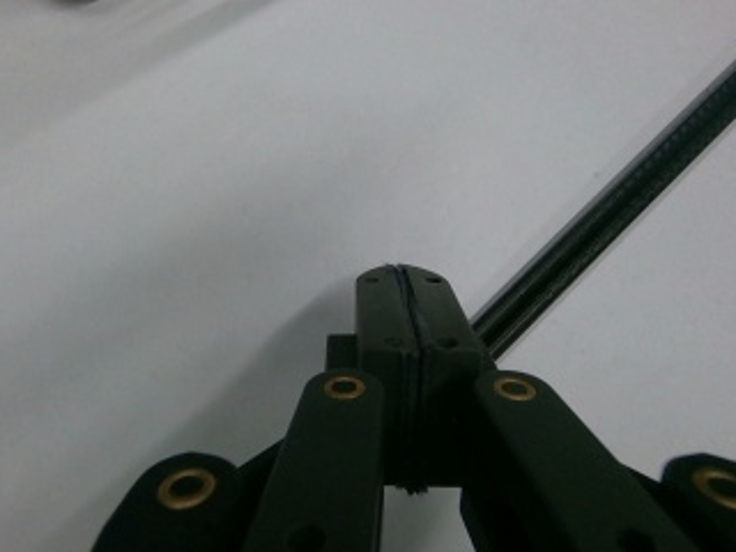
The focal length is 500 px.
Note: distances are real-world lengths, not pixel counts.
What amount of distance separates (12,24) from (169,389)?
4.61 inches

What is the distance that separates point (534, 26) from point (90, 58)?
13.7cm

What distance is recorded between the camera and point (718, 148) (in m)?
0.154

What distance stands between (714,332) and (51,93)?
18.6 cm

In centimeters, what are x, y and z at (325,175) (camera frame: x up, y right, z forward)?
(2.6, -1.1, 13.1)

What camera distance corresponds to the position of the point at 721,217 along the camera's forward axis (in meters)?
0.144

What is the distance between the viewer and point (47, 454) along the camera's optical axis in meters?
0.097

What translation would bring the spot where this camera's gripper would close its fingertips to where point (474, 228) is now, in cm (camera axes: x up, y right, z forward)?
(2.0, 2.1, 1.7)

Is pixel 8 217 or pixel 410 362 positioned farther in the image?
pixel 8 217

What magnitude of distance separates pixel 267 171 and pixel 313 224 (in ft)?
0.064

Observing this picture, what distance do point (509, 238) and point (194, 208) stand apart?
0.081 meters

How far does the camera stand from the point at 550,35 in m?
0.164

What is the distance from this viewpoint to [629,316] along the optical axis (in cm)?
12.8

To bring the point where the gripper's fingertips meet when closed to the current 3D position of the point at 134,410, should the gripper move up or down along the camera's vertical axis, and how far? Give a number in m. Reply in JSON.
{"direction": "down", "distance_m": 0.020}

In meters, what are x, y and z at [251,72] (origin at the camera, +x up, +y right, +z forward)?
(0.059, -0.034, 0.143)

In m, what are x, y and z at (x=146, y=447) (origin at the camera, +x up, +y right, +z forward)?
(-0.036, -0.046, 0.102)

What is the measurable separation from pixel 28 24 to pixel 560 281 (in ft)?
0.537

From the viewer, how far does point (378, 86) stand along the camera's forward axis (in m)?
0.146

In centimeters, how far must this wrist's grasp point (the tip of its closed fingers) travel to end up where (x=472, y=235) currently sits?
3.2

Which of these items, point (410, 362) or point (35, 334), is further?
point (35, 334)

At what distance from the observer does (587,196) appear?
140 millimetres

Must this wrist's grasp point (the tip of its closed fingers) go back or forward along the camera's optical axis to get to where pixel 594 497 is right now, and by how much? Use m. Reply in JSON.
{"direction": "back", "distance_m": 0.061}

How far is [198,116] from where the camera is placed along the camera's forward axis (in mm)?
134

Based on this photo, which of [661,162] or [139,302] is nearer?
[139,302]

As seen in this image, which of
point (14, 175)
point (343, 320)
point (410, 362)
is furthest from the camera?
point (14, 175)

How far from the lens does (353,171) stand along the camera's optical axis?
133 mm

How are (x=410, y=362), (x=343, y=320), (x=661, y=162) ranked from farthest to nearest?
(x=661, y=162)
(x=343, y=320)
(x=410, y=362)
